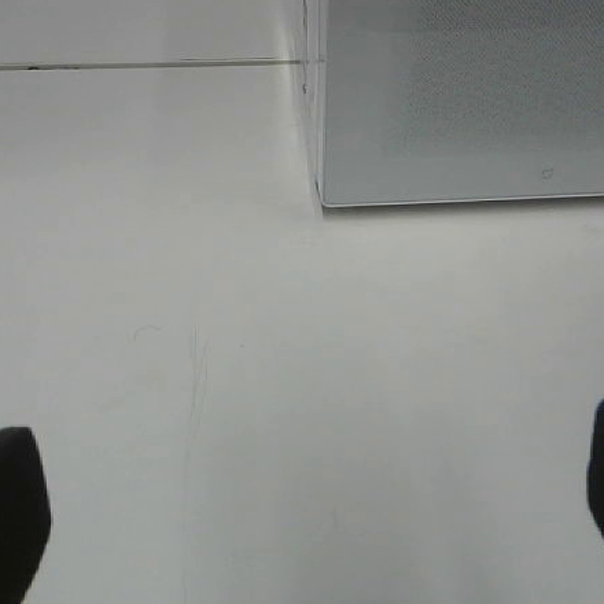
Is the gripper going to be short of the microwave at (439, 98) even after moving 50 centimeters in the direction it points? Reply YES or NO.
NO
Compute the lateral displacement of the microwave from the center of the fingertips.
8.9 centimeters right
